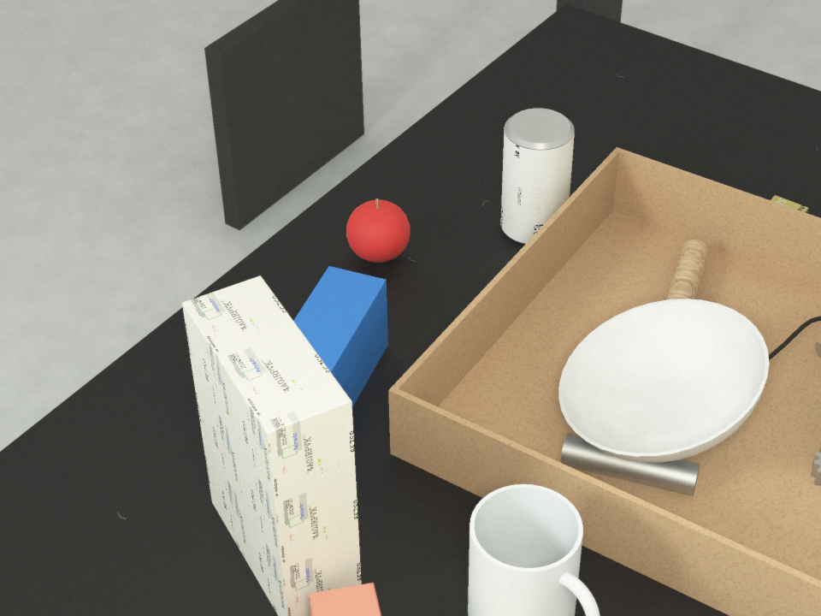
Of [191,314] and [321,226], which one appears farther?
[321,226]

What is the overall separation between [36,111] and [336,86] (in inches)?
28.24

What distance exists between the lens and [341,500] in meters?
1.051

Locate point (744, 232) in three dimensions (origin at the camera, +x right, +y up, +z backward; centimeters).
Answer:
(31.8, 7.2, -141.7)

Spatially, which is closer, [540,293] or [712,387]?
[712,387]

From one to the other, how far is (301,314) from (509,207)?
0.899 feet

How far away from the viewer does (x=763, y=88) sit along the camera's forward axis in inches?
65.44

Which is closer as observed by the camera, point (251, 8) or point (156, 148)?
point (156, 148)

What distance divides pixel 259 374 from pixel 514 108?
713mm

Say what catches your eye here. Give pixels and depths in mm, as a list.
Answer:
- can [534, 170]: 1394 mm
- box [275, 444]: 983 mm

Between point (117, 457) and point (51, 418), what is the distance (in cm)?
7.9

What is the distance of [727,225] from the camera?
4.672 feet

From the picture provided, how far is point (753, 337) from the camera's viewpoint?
47.45 inches

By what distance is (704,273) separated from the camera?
4.658 feet

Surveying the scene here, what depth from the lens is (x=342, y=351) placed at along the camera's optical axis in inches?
48.60

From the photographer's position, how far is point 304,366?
1.018 meters

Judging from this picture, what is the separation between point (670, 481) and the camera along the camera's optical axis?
119.9 centimetres

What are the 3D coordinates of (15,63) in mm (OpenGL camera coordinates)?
(-909, 562, -3426)
